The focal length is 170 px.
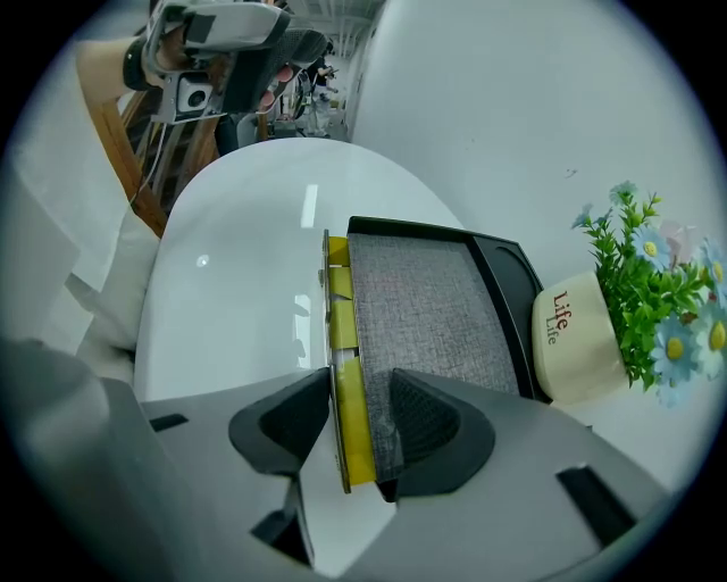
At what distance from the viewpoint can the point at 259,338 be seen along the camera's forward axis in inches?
6.21

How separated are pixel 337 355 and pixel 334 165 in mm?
394

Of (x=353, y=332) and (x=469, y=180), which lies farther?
(x=469, y=180)

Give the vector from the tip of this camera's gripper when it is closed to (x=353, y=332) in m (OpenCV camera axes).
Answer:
(0.000, -0.021, 0.016)

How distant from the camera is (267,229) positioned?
0.220m

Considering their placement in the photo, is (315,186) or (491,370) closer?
(491,370)

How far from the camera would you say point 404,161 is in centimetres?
65.4

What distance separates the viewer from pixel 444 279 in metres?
0.158

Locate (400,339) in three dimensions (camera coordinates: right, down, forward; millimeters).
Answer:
(28, 38, 123)

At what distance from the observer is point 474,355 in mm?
127

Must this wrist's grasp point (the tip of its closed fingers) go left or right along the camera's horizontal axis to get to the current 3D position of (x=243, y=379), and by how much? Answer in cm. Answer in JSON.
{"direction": "left", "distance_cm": 11.0}

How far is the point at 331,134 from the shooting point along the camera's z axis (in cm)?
255.1

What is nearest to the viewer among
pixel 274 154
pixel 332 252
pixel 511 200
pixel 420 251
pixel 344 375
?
pixel 344 375

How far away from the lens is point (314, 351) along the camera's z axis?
6.45 inches

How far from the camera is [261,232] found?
0.216m

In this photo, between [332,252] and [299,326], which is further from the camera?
[299,326]

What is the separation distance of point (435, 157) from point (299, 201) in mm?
471

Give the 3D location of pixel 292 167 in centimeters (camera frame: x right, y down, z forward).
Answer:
(-14.8, -25.4, 30.3)

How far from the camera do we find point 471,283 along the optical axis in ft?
0.536

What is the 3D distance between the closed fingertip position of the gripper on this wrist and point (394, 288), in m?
0.073

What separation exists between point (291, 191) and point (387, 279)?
0.251 meters

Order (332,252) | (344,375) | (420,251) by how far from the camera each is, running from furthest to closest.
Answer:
(420,251) → (332,252) → (344,375)

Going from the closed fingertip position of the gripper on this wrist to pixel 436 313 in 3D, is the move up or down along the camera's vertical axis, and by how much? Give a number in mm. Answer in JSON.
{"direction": "up", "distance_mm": 32}

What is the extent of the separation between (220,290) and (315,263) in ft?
0.393

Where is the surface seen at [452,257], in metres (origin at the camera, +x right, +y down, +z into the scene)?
(0.098, -0.034, 0.174)

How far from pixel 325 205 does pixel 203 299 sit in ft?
0.730

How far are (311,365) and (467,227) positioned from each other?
16.27 inches
